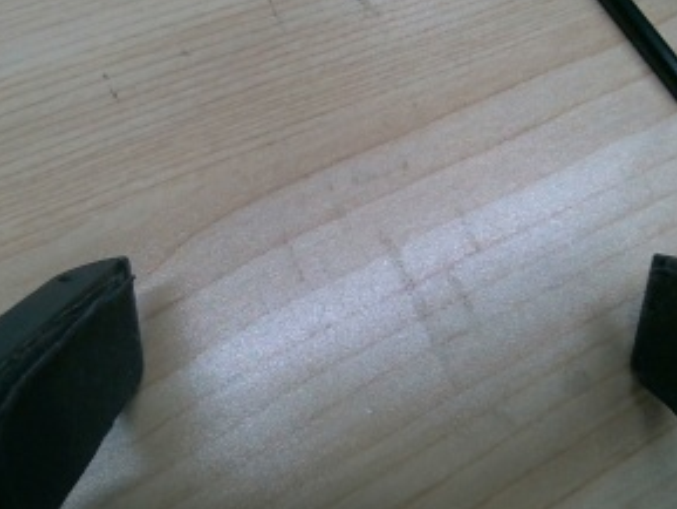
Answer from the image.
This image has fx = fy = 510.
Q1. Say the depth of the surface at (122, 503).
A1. about 9.1 cm

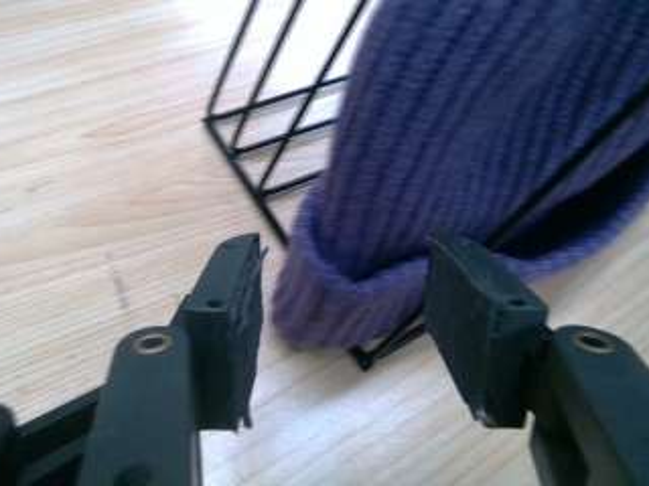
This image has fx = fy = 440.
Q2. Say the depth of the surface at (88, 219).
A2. about 20.0 cm

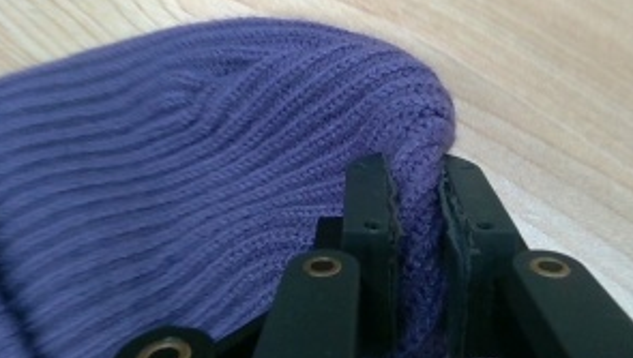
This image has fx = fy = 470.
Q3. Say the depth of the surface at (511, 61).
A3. about 14.4 cm

